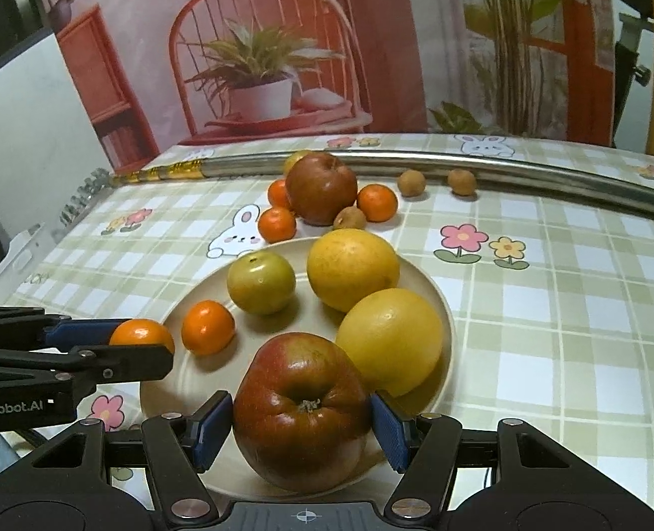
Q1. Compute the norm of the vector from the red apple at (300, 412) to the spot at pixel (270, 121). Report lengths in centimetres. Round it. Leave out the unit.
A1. 79

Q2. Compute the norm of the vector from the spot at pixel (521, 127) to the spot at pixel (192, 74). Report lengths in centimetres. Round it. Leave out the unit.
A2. 73

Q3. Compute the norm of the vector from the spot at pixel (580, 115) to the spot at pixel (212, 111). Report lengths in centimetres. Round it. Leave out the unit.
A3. 81

